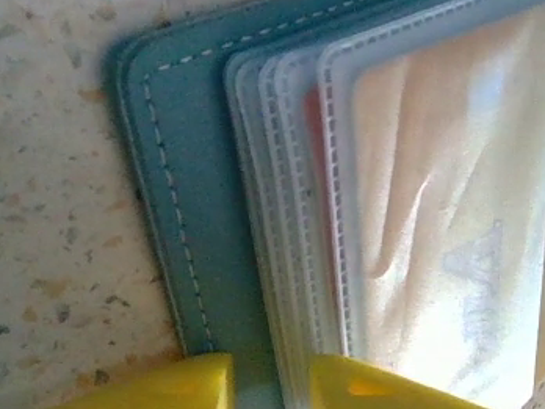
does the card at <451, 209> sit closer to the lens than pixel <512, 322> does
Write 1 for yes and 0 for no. 1
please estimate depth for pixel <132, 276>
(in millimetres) 83 mm
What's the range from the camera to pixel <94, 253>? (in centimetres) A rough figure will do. 8 cm
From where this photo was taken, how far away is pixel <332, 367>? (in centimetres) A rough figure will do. 8 cm
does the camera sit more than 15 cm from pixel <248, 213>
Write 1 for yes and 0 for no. 0
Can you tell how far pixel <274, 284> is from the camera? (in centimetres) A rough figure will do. 9 cm
